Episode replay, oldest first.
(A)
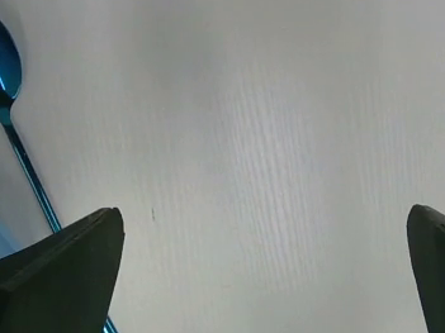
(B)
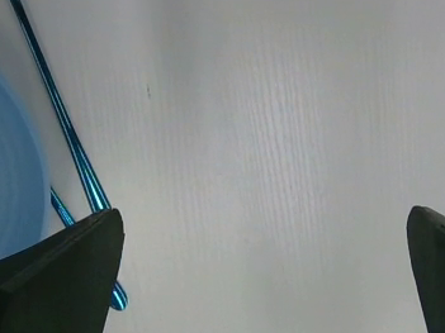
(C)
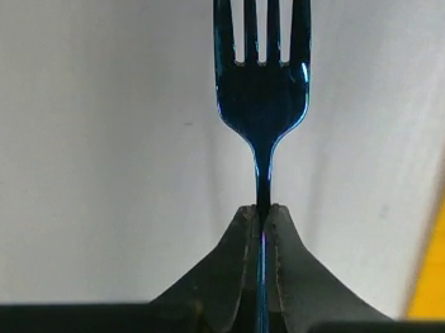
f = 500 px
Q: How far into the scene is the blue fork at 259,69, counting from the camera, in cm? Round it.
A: 13 cm
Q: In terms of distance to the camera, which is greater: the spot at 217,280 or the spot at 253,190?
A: the spot at 253,190
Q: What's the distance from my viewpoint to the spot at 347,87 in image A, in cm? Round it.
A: 32 cm
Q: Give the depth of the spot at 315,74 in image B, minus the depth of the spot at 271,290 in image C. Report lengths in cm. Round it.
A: 24 cm
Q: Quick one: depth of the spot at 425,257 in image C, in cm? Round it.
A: 20 cm
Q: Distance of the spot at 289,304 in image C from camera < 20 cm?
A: yes
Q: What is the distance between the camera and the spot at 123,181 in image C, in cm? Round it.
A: 20 cm
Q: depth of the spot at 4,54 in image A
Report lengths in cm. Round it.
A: 24 cm
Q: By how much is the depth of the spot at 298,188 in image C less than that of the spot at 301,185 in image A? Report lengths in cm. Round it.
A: 13 cm
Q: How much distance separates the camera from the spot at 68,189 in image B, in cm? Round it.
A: 29 cm
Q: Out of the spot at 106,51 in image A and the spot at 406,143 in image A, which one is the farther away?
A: the spot at 406,143 in image A
